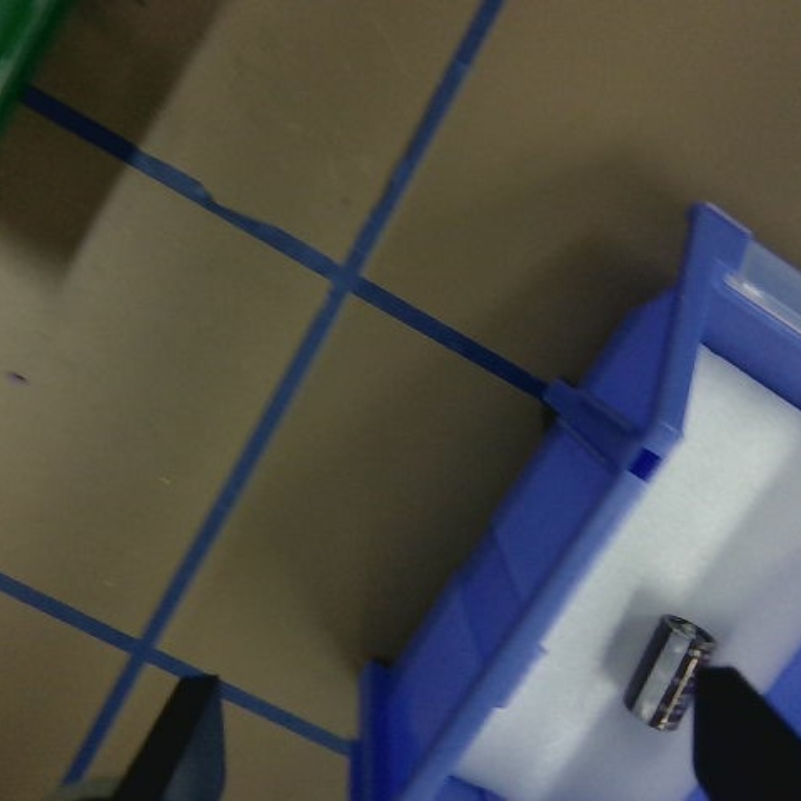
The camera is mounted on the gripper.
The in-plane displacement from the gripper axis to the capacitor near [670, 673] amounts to 0.13 metres to the right and 0.11 metres down.
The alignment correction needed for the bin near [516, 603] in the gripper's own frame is 0.04 metres to the right and 0.04 metres down.
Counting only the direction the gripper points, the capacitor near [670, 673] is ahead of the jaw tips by 0.24 metres.
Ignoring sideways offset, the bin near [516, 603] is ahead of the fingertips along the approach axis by 0.15 metres.
